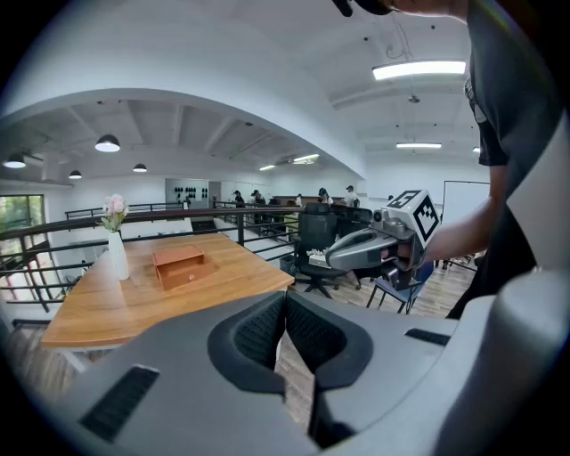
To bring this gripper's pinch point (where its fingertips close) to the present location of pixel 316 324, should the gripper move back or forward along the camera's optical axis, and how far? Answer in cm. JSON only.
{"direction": "back", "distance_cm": 3.9}

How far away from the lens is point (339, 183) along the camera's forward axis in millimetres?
5251

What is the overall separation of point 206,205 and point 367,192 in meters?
7.14

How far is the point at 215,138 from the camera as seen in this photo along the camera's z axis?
429.8 cm

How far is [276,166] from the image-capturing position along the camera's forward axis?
6.31 m

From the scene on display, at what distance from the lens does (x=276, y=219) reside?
3.87 meters

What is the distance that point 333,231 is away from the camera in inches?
74.77

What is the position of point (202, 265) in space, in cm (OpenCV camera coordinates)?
(-39.6, 18.7, 57.6)

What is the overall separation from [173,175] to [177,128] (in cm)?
223.1

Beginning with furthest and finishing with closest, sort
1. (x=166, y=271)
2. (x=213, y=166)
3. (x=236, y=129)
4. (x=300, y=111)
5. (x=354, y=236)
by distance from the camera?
1. (x=213, y=166)
2. (x=236, y=129)
3. (x=300, y=111)
4. (x=166, y=271)
5. (x=354, y=236)

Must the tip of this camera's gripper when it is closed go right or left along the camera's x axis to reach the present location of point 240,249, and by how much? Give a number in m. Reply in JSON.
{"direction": "left", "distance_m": 0.339}

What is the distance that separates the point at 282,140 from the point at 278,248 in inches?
161.39

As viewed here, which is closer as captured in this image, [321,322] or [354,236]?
[321,322]

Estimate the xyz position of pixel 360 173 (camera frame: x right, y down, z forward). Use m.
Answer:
(2.625, -1.882, 4.176)

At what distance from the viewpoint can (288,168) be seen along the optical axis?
20.085 ft

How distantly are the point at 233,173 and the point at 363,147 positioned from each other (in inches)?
229.77

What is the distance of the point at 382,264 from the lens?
0.18 m

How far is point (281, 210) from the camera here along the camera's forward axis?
6.974 ft

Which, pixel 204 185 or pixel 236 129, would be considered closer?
pixel 236 129

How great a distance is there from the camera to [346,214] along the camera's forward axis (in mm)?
1772

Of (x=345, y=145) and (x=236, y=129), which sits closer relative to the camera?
(x=345, y=145)

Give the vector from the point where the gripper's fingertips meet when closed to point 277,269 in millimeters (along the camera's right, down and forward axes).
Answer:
(-51, 188, 634)

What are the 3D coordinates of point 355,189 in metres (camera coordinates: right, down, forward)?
(2.881, -1.540, 5.025)

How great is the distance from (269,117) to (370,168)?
14.944 ft

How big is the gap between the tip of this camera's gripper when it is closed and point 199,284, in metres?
0.59

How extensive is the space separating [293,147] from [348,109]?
2.64 m

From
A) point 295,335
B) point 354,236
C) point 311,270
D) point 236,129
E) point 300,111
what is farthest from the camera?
point 236,129
